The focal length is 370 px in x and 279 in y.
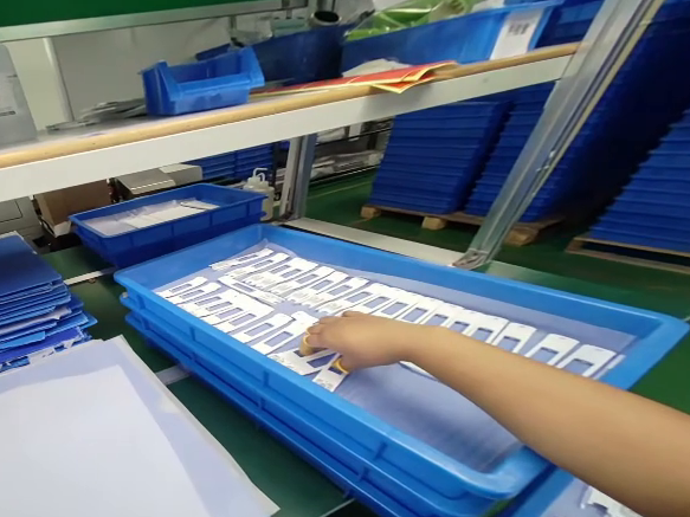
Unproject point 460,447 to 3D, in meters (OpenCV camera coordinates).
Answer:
(0.107, 0.245, 0.453)

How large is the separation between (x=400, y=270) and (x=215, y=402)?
41.0 cm

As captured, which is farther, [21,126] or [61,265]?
[61,265]

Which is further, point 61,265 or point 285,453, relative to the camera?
point 61,265

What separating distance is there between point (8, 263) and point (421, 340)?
67.2 centimetres

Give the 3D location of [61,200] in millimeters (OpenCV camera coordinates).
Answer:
(-904, -321, 1115)

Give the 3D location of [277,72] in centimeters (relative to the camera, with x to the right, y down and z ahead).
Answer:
(-13.1, -49.5, 87.1)

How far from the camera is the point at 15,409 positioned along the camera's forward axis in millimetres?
311

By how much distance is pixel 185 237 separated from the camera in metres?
1.08

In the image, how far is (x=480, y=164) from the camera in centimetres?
309.2

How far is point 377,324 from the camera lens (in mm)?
474

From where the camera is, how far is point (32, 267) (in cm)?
54.0

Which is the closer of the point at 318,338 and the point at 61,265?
the point at 318,338

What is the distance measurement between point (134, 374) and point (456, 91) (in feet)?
2.32

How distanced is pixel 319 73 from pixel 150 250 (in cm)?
61.2

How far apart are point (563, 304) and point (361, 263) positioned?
0.816 ft

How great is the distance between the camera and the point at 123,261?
0.95 metres

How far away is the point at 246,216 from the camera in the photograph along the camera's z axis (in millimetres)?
1248

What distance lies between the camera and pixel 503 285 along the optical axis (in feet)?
2.25

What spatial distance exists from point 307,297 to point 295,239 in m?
0.19

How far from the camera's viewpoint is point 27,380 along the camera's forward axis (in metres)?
0.36
